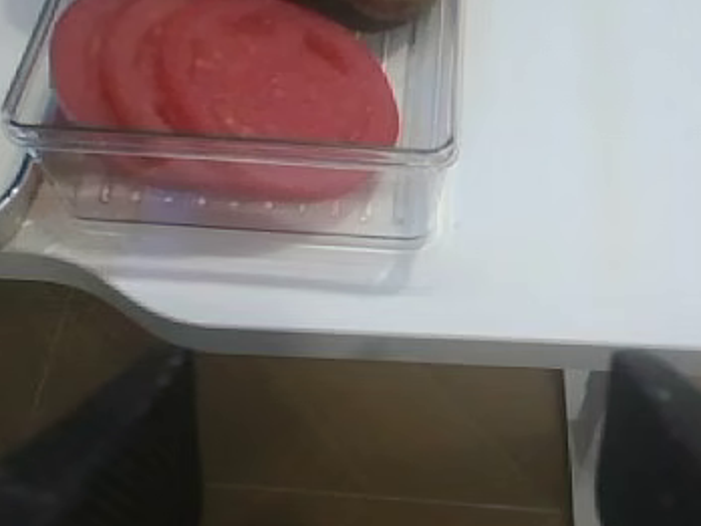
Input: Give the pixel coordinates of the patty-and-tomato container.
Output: x=432, y=11
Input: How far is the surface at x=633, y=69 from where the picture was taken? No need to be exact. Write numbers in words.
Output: Thirty-six centimetres.
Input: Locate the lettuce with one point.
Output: Not in this picture.
